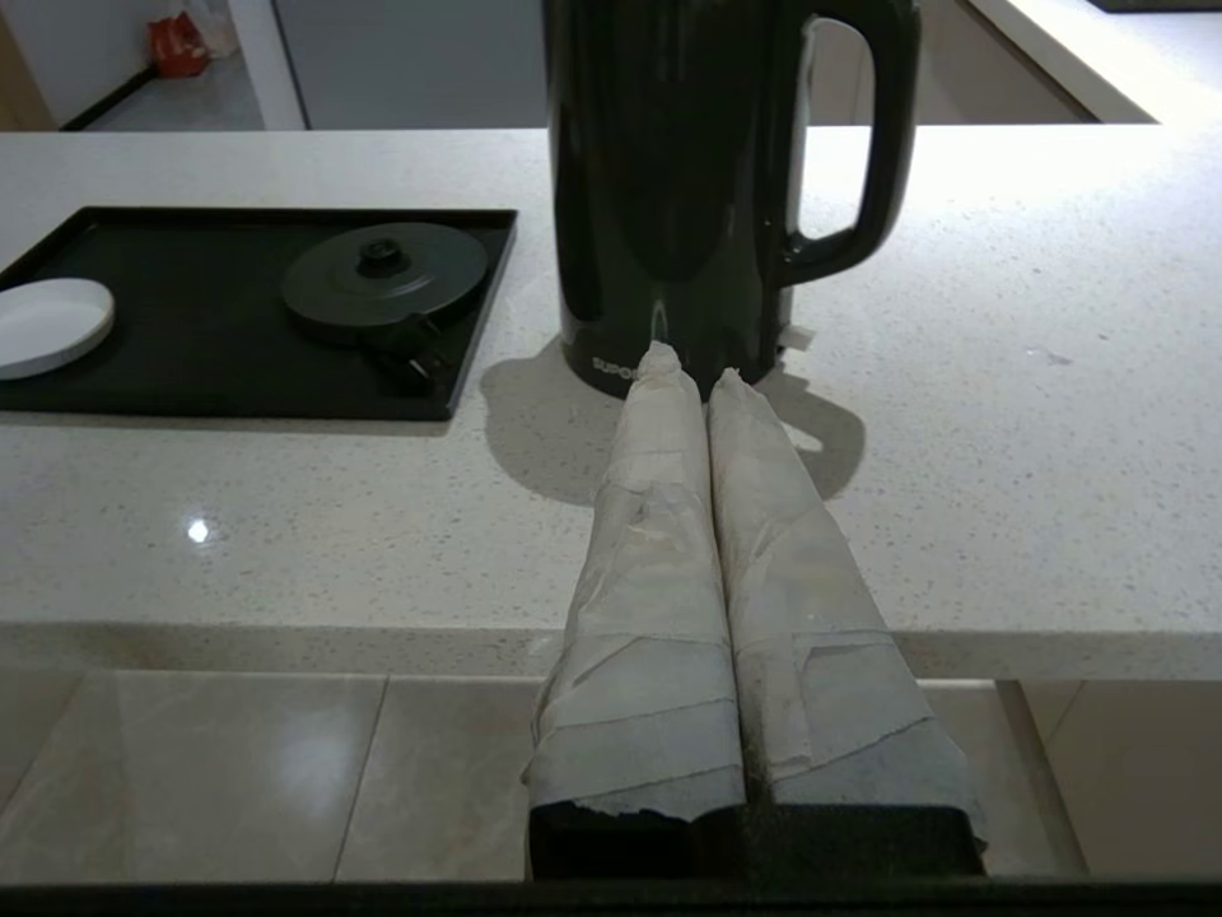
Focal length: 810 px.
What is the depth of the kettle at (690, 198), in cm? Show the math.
Physical size ≈ 17.3 cm
Edge pixels: (553, 198), (903, 198)
Size in pixels = 903 - 553 = 350 px
Depth = focal length × physical size / size in pixels = 810 × 17.3 / 350 = 40.0 cm
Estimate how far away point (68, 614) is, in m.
0.367
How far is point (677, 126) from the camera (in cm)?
36.8
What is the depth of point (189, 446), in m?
0.452
